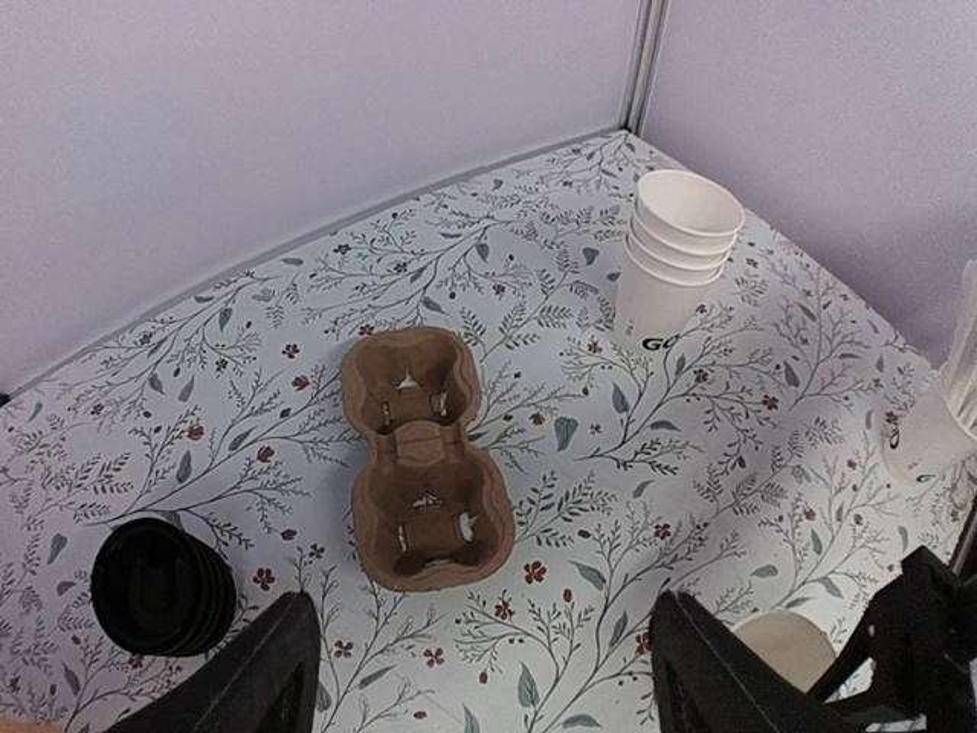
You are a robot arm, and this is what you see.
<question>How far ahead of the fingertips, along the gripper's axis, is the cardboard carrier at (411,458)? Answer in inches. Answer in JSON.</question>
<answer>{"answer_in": 9.0}</answer>
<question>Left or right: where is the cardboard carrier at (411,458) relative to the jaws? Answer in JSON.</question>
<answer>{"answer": "left"}</answer>
